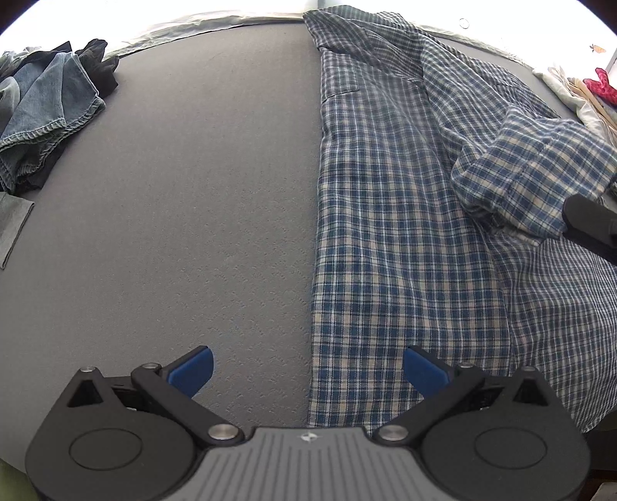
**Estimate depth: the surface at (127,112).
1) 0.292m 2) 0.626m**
1) 0.292m

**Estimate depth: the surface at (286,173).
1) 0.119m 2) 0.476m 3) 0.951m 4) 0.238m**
4) 0.238m

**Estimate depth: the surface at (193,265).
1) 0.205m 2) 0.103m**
1) 0.205m

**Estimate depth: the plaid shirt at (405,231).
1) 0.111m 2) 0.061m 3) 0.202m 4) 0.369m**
3) 0.202m

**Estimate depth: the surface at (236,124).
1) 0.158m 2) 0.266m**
2) 0.266m

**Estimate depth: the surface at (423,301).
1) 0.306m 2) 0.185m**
2) 0.185m

